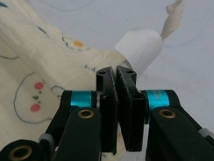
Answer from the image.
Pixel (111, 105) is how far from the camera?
7.8 centimetres

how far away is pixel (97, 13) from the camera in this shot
23.4 centimetres

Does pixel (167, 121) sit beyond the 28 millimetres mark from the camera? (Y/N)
Y

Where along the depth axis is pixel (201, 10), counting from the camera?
23.6 centimetres

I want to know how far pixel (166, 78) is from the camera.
17.9 centimetres

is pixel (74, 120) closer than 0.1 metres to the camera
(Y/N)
Y

